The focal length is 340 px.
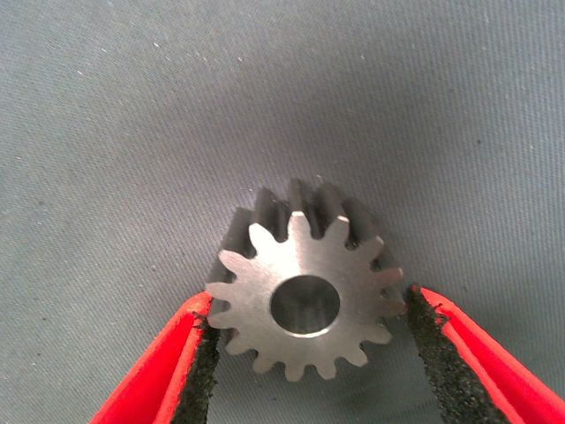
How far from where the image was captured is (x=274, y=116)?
7.9 centimetres

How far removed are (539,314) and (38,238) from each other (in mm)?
145

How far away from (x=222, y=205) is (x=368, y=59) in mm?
49

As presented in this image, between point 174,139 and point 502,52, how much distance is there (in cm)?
7.9

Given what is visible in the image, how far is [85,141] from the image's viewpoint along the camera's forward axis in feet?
0.264

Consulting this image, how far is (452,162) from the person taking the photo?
8.5 centimetres

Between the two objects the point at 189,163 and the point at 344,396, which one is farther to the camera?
the point at 344,396

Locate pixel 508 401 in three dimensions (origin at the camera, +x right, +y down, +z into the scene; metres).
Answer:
(0.042, 0.034, 0.063)

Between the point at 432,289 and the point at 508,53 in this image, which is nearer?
the point at 508,53

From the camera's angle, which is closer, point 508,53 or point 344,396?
point 508,53

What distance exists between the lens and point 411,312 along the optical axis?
95 millimetres

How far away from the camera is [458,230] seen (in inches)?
3.61

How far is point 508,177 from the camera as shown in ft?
0.286

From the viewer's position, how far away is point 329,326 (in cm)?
7.9

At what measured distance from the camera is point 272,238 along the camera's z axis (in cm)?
7.1

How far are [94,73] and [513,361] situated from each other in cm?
10.6

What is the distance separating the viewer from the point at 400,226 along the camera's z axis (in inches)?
3.56

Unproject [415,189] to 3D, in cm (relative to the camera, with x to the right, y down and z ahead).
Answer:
(3.4, -0.7, 8.7)

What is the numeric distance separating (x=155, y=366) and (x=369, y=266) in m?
0.049

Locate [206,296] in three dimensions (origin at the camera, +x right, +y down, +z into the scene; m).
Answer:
(-0.021, 0.021, 0.093)

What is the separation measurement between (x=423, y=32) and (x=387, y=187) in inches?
1.42
